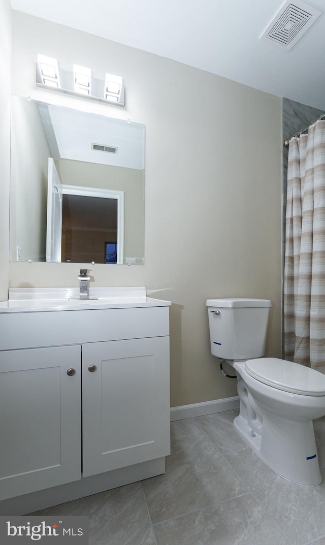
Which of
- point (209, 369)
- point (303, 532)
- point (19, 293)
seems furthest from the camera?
point (209, 369)

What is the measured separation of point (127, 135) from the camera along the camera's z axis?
161 cm

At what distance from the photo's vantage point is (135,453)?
3.70 ft

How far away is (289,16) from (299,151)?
789mm

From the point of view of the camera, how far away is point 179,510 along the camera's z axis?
1041 mm

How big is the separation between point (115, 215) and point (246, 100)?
4.41 ft

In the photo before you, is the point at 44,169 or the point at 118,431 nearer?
the point at 118,431

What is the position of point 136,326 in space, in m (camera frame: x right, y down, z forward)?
(-0.11, 0.24, 1.15)

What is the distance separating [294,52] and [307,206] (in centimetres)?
97

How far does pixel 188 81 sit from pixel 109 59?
1.73 feet

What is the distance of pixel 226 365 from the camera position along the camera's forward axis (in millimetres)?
1810

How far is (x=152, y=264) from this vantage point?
1639 mm

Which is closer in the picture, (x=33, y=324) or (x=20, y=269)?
(x=33, y=324)

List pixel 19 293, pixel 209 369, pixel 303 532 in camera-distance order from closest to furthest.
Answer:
1. pixel 303 532
2. pixel 19 293
3. pixel 209 369

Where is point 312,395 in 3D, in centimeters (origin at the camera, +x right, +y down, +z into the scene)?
(62, 52, 109)

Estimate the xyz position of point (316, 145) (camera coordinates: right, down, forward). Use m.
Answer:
(1.04, -0.86, 1.77)

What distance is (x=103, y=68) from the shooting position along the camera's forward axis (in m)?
1.57

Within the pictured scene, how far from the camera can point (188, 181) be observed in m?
1.75

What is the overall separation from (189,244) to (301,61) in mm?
1429

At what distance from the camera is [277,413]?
123cm

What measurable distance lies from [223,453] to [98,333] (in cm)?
94

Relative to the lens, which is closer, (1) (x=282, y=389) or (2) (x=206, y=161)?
(1) (x=282, y=389)

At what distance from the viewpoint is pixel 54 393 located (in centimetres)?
101
